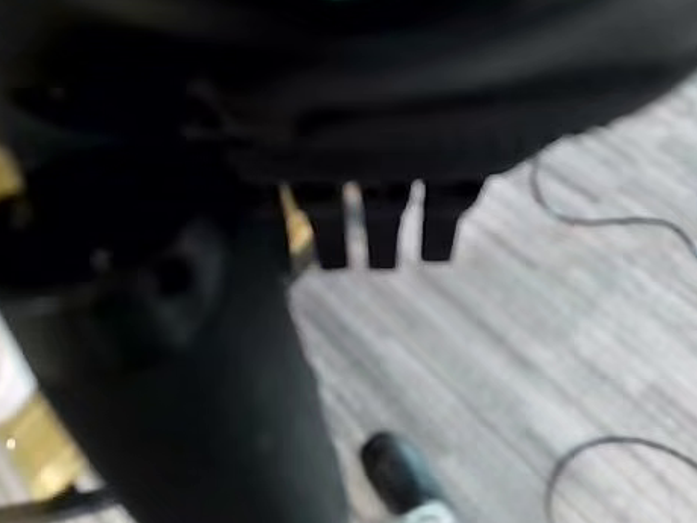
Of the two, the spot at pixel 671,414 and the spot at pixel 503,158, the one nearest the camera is the spot at pixel 503,158.
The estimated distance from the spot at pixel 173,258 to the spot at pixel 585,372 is 55 cm.
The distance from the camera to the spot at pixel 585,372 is 51 cm.
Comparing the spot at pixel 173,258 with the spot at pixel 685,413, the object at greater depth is the spot at pixel 685,413.
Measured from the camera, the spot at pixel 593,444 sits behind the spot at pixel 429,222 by 37 cm.
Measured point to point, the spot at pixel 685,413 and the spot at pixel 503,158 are 56 cm apart.
